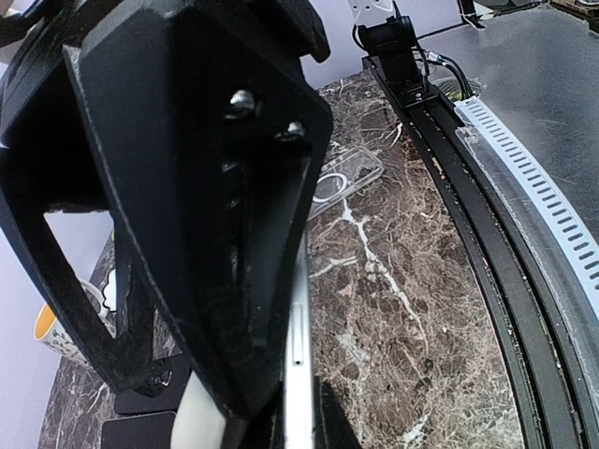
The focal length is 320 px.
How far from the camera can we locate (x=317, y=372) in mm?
271

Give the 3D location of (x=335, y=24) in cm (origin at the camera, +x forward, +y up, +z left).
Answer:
(63.0, 45.8, -10.0)

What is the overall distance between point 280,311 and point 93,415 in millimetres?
478

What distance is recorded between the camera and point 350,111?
53.9 cm

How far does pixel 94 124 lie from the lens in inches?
1.56

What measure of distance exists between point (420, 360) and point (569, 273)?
0.507ft

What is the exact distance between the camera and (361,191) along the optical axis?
39.7cm

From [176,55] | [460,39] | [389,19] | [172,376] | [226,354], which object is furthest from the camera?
[460,39]

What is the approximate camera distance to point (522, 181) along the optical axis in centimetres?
28.4

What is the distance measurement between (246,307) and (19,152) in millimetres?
73

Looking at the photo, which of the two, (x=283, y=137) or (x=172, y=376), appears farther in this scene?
(x=172, y=376)

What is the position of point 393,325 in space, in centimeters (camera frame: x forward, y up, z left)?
(26.7, -8.9, -9.1)

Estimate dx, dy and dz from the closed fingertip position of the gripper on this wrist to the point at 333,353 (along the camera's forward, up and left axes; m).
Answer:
(0.185, -0.063, -0.036)

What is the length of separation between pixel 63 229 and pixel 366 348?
2.354 feet

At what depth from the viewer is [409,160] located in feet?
1.283

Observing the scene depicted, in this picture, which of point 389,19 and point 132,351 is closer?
point 132,351

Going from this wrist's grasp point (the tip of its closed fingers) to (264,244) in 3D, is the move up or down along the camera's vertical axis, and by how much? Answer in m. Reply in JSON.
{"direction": "up", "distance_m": 0.049}

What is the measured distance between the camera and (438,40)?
1.911ft

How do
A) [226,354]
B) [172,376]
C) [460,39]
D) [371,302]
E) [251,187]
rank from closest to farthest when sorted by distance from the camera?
[226,354] < [251,187] < [371,302] < [172,376] < [460,39]

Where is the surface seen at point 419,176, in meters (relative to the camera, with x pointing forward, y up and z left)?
(0.366, 0.060, -0.155)

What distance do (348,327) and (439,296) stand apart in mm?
89

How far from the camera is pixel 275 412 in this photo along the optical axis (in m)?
0.071

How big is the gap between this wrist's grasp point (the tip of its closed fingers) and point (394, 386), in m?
0.178

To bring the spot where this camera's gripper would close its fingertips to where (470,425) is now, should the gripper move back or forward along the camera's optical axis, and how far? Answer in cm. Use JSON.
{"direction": "forward", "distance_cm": 8.8}

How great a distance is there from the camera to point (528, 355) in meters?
0.189

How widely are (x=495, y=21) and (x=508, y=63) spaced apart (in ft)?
0.800
